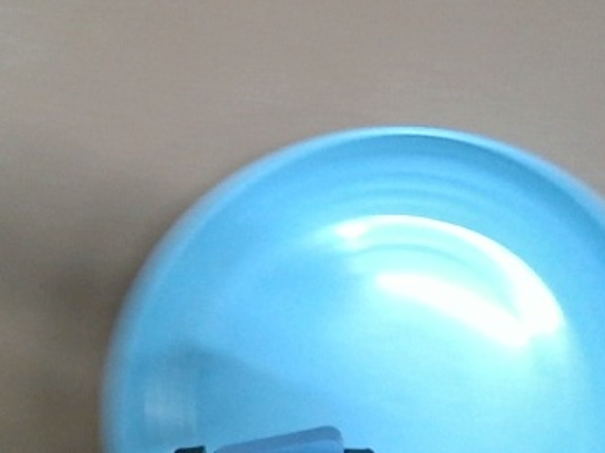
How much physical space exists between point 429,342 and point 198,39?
0.141m

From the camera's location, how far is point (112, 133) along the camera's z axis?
0.255 metres

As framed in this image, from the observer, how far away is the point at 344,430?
0.246 meters

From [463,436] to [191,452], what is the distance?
124mm

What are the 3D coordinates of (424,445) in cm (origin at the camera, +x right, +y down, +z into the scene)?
(4.4, 8.0, 24.6)

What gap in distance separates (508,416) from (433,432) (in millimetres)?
28

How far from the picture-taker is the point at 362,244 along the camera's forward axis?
24.7 centimetres

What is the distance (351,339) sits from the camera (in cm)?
24.7

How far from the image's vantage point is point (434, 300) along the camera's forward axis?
246 millimetres

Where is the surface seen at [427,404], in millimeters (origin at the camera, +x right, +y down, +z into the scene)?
(46, 65, 246)

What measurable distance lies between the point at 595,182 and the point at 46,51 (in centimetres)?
21.1

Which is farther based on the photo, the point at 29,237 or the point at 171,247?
the point at 29,237

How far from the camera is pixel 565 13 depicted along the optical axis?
10.05 inches

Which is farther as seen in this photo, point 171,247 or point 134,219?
point 134,219

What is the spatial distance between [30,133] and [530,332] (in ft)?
0.648

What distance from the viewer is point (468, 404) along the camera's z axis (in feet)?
0.807

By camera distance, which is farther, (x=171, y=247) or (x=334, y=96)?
(x=334, y=96)

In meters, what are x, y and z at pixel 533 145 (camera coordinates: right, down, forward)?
(0.087, -0.030, 0.254)

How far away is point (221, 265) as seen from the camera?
0.240 m

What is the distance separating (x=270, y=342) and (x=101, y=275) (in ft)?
0.222

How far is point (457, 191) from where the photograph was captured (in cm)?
24.1
